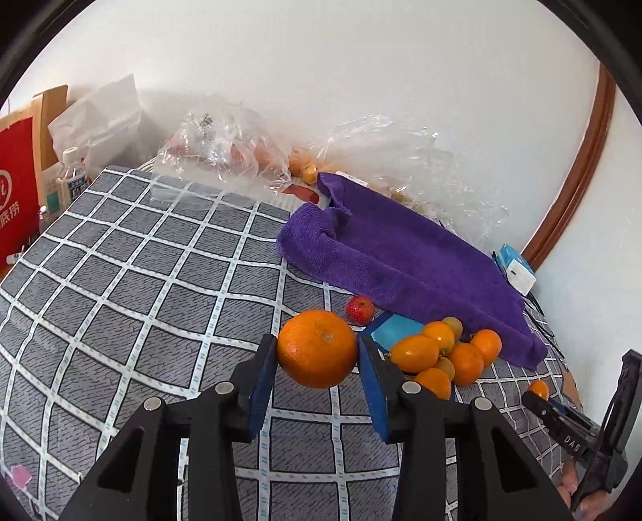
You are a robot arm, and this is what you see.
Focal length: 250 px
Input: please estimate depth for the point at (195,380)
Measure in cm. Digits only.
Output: 11.9
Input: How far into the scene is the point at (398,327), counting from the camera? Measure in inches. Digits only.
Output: 8.4
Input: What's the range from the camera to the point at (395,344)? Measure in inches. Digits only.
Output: 7.1
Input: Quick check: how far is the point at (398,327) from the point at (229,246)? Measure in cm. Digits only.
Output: 16.7
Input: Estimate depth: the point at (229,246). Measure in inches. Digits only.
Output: 8.2
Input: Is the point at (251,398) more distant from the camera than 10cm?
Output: no
